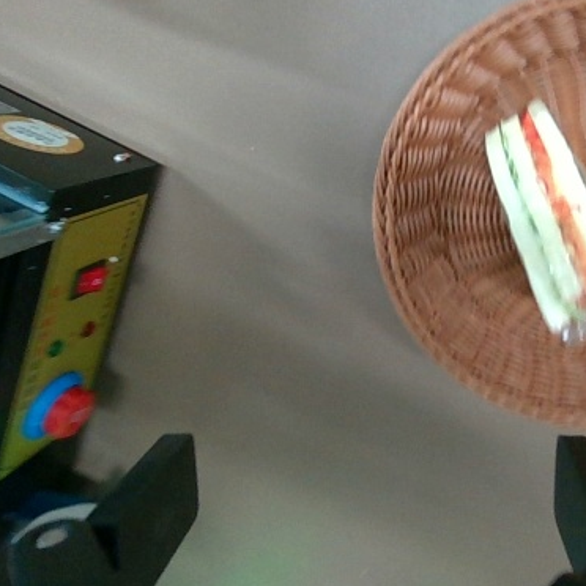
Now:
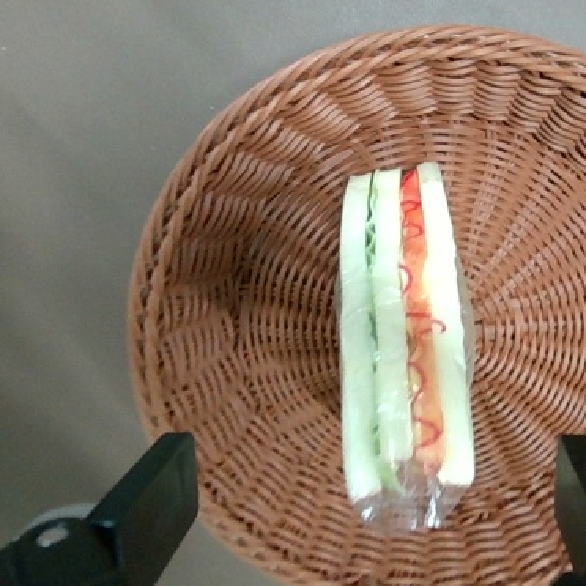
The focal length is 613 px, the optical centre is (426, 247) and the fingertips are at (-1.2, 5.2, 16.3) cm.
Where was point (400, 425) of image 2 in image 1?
[568, 277]
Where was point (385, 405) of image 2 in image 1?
[554, 269]
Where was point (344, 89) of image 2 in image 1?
[456, 80]
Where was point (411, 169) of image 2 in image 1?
[525, 112]
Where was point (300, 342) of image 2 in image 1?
[498, 261]
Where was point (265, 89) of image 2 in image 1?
[408, 103]
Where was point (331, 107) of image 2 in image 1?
[454, 95]
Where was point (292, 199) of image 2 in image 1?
[454, 166]
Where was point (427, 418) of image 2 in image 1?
[585, 268]
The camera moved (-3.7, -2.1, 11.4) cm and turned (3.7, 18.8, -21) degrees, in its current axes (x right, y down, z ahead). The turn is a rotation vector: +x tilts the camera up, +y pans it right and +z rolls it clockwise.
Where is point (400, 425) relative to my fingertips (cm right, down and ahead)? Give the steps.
Match in image 1: (568, 277)
Lens distortion: small
With the camera's turn undone = (568, 277) rotated by (-3.7, -18.8, 21) degrees = (342, 327)
Disparity in y = 327 - 425 = -98 px
Pixels from centre = 327 - 247 = 80 px
Depth = (focal length * move down - pixels from centre * move ahead) / disparity = (613 * (-2.1) - 80 * 11.4) / (-98) = (-1287.3 - 912) / (-98) = -2199.3 / (-98) = 22.4 cm
Right of the camera = (x - centre x) * depth / focal length = (400 - 426) * 22.4 / 613 = -1.0 cm
Down from the camera = (y - centre y) * depth / focal length = (425 - 247) * 22.4 / 613 = 6.5 cm
From the fingertips = (right, down, depth) - fingertips = (-1.0, 6.5, 22.4) - (-1.2, 5.2, 16.3) = (0.2, 1.3, 6.1) cm
Between the fingers? no
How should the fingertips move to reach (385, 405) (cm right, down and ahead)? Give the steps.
Match in image 1: (554, 269)
Lens distortion: small
With the camera's turn undone = (554, 269) rotated by (-3.7, -18.8, 21) degrees = (332, 315)
Disparity in y = 315 - 405 = -90 px
Pixels from centre = 315 - 247 = 68 px
Depth = (focal length * move down - pixels from centre * move ahead) / disparity = (613 * (-2.1) - 68 * 11.4) / (-90) = (-1287.3 - 775.2) / (-90) = -2062.5 / (-90) = 22.9 cm
Right of the camera = (x - centre x) * depth / focal length = (385 - 426) * 22.9 / 613 = -1.5 cm
Down from the camera = (y - centre y) * depth / focal length = (405 - 247) * 22.9 / 613 = 5.9 cm
From the fingertips = (right, down, depth) - fingertips = (-1.5, 5.9, 22.9) - (-1.2, 5.2, 16.3) = (-0.3, 0.7, 6.6) cm
Between the fingers? no
